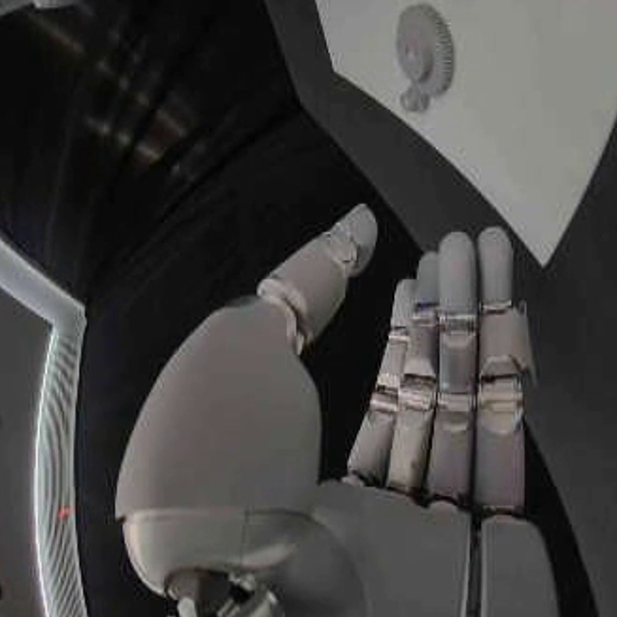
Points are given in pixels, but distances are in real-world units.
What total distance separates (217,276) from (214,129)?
682 mm

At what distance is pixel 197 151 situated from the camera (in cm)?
125.6

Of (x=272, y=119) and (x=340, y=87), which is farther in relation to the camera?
(x=272, y=119)

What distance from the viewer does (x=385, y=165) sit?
0.377m

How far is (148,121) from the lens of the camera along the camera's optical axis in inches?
41.42

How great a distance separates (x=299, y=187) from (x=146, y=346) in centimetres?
90.1

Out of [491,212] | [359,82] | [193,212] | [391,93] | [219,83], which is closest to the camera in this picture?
[491,212]

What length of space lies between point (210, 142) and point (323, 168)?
67.1cm

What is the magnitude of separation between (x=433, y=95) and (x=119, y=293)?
1699 mm

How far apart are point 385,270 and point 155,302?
3.491 ft

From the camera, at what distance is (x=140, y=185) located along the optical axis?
49.01 inches

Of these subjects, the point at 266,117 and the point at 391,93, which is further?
the point at 266,117

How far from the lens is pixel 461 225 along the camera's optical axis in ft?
0.809

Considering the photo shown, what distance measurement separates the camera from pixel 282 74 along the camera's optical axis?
1.131 m

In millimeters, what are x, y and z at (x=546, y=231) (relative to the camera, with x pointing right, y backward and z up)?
(163, -128, 48)

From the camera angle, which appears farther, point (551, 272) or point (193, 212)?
point (193, 212)

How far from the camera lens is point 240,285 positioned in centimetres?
97.7

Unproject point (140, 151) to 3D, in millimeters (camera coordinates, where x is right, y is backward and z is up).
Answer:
(-892, -1132, 671)

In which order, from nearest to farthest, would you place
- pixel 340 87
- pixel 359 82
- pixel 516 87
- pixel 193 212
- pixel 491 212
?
pixel 516 87 < pixel 491 212 < pixel 359 82 < pixel 340 87 < pixel 193 212

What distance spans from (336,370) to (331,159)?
74.3 cm

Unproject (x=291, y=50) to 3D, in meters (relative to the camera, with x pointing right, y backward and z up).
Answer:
(-0.052, -0.509, 0.496)

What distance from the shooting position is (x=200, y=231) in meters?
1.203

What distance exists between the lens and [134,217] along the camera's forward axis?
1.343 m
